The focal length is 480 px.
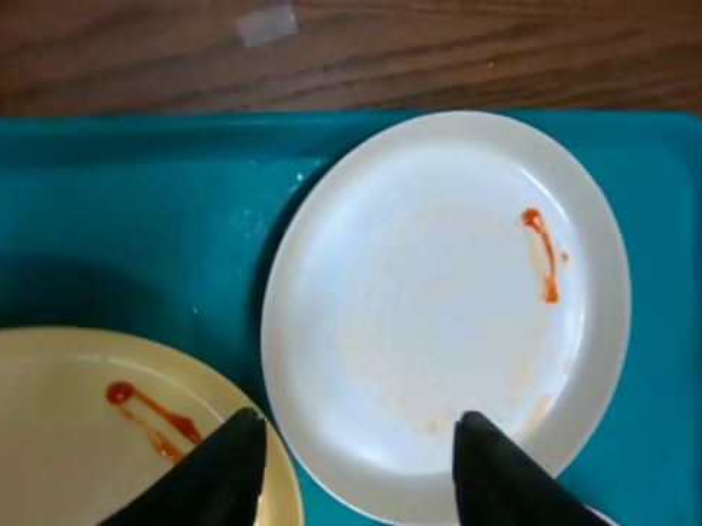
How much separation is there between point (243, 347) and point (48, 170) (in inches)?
3.92

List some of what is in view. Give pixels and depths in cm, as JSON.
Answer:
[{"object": "white plate", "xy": [432, 292], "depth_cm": 22.7}]

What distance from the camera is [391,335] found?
0.223m

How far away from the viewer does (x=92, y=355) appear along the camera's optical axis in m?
0.173

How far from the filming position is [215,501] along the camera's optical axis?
0.218 feet

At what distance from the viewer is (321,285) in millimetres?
194

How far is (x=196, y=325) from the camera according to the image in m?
0.197

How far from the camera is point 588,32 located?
0.252m

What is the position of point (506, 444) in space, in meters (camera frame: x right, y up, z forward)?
(0.025, -0.030, 0.077)

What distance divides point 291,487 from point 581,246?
0.179 metres

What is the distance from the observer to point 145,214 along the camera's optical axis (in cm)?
18.8

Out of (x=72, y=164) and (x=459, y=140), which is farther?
(x=459, y=140)

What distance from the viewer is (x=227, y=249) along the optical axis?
19.8 centimetres

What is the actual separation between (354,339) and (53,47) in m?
0.164

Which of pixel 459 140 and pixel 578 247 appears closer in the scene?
pixel 459 140

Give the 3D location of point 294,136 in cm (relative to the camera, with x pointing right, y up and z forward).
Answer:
(-2.3, 5.3, 19.8)

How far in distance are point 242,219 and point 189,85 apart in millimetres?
57
